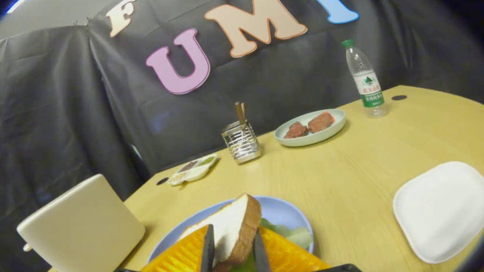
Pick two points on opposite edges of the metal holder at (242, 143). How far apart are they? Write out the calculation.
Physical size ≈ 8.3 cm
Edge pixels: (228, 148), (255, 135)
Size in the image = √((255 - 228)² + (148 - 135)²) = 30 px
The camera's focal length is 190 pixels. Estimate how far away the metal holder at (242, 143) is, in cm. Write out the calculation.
Depth = focal length × physical size / size in the image = 190 × 8.3 / 30 = 52.6 cm
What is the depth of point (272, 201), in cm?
23.7
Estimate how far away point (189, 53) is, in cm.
78.2
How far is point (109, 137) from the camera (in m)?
0.861
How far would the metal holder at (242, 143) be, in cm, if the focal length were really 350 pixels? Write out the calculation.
Depth = focal length × physical size / size in the image = 350 × 8.3 / 30 = 96.8 cm
